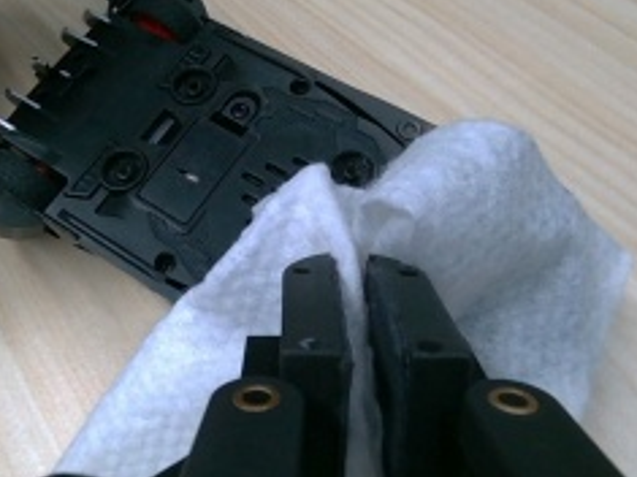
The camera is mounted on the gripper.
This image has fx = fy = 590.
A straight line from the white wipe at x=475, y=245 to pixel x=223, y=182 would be 6.7 cm long.
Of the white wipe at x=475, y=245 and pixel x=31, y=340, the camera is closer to the white wipe at x=475, y=245.
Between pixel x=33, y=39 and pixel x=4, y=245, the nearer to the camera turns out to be pixel x=4, y=245.
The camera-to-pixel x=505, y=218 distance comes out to 10.1 cm.
